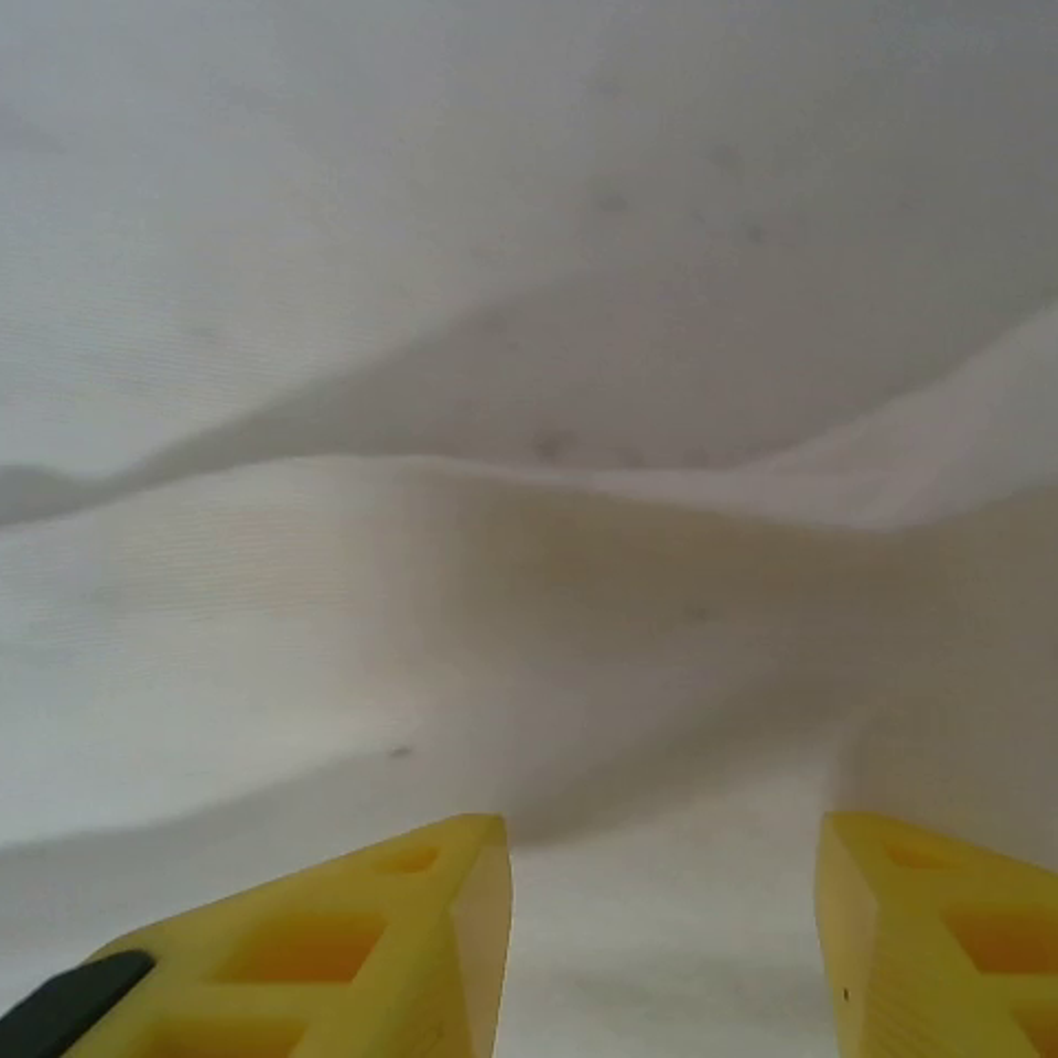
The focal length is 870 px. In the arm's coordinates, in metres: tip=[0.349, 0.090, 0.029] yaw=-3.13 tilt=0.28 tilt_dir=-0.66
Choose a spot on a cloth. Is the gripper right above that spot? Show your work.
Cloth: at (1032, 611)
Where the gripper would land: (688, 774)
Gap right in the image ~ 0.037 m
Gap up in the image ~ 0.026 m
Image right, in the arm's axes = (cos(yaw), sin(yaw)) = (cos(-3.13), sin(-3.13)) = (-1.000, -0.012)
Image up, in the arm's axes = (-sin(yaw), cos(yaw)) = (0.012, -1.000)
Move = gap right * image right + gap up * image up = 0.037 * (-1.000, -0.012) + 0.026 * (0.012, -1.000) = (-0.037, -0.026) m
Target = tip + move = (0.349, 0.090) + (-0.037, -0.026) = (0.312, 0.064) m
Distance to move = sqrt((-0.037)**2 + (-0.026)**2) = 0.045 m
Lined up (within 0.02 m)? 0.045 >= 0.02, so no
